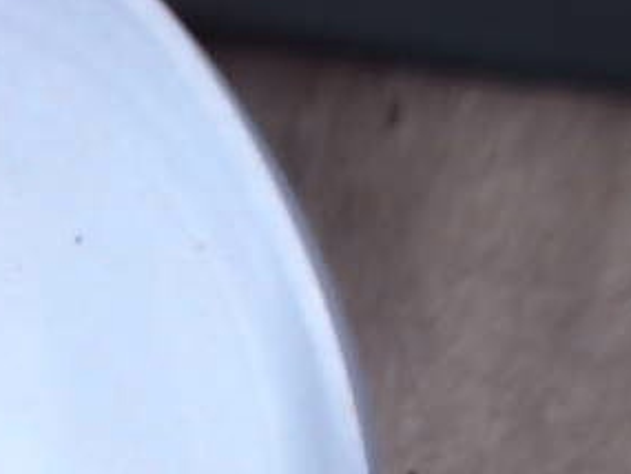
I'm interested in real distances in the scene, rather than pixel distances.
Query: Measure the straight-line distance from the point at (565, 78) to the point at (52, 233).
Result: Best guess: 13.3 centimeters.
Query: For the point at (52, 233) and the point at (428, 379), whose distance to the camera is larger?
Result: The point at (428, 379) is further.
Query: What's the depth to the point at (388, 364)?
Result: 24.7 centimeters or so.
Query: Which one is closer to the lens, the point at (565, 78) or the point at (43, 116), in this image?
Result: The point at (43, 116) is in front.
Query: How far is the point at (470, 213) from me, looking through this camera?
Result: It's about 24.7 centimeters away.
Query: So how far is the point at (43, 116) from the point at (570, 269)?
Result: I'd say 13.1 centimeters.
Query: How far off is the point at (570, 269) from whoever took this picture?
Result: Maybe 23.5 centimeters.
